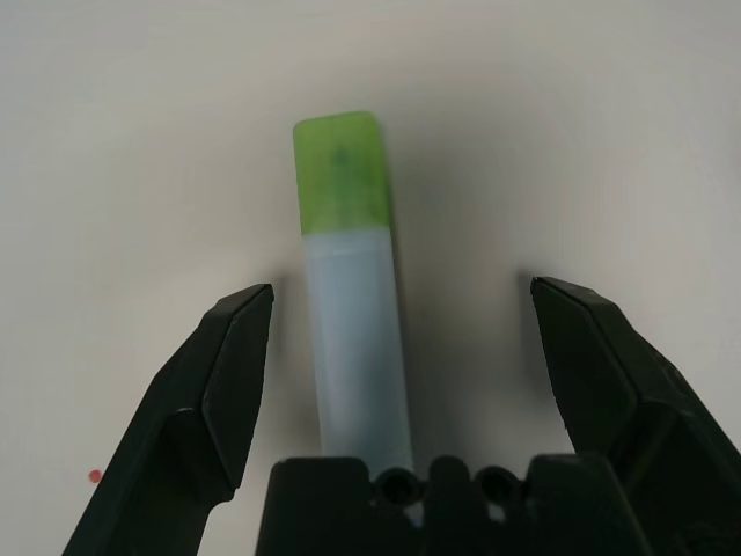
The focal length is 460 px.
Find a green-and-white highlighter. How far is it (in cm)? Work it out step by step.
Location: (351, 326)
Endpoints: (310, 298), (396, 291)
Size in pixels = √((396 − 310)² + (298 − 291)²) = 86 px
True size ≈ 2.5 cm
Depth = focal length × true size / size in pixels = 460 × 2.5 / 86 = 13.4 cm
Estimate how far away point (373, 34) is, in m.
0.139
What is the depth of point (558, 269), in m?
0.127
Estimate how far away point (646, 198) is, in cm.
12.4
